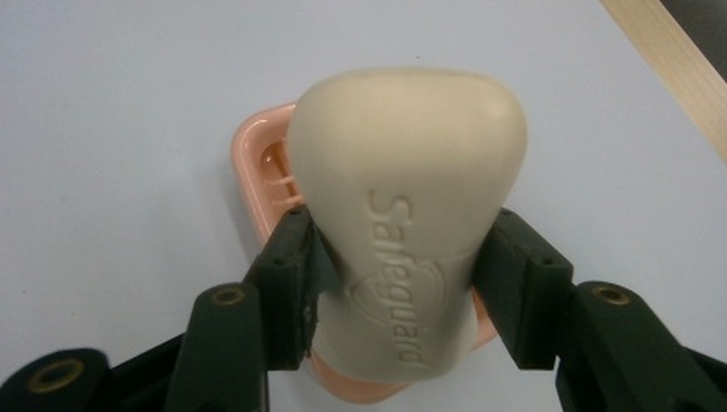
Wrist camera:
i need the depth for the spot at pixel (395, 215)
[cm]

~7.8 cm

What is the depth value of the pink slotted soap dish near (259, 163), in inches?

~6.2 in

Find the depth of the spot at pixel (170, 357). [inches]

~2.5 in

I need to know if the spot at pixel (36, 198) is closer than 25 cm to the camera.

yes

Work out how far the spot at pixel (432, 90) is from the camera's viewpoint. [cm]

~7.2 cm

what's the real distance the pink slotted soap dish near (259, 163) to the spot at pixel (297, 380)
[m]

~0.092 m

